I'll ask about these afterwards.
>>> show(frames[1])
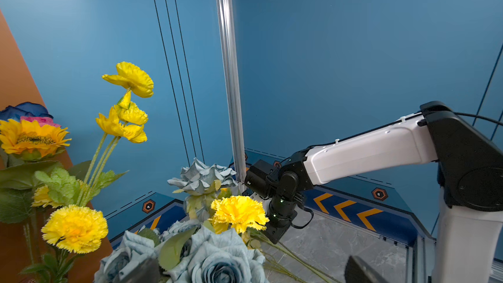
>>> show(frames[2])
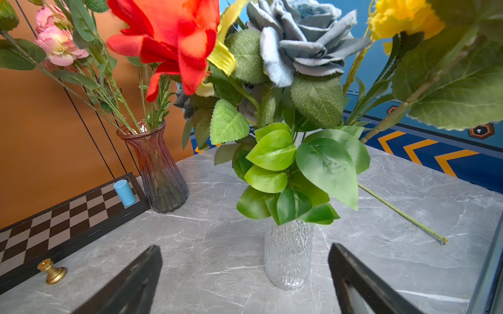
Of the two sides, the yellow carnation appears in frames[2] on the right.
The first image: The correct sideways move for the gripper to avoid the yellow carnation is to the right.
